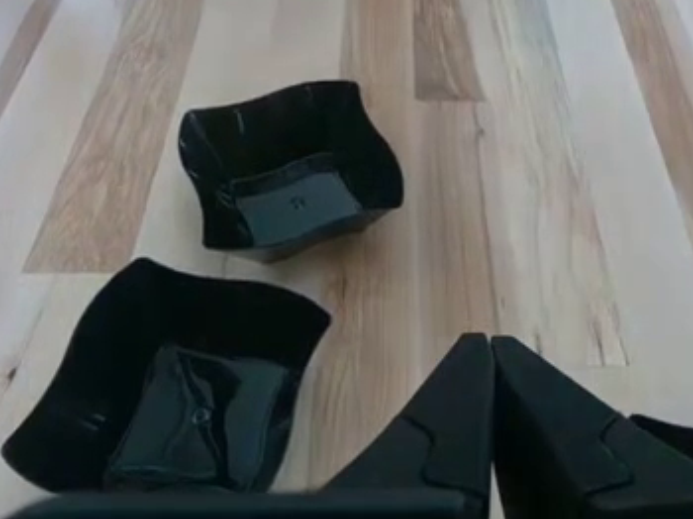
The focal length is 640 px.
**will need to grip the black plate at (290, 159), how wide is it
No need to be exact. Say it as you would aloud.**
nine centimetres

**i need the depth for the black plate at (290, 159)
No need to be exact. Say it as you would aloud.**
thirty-three centimetres

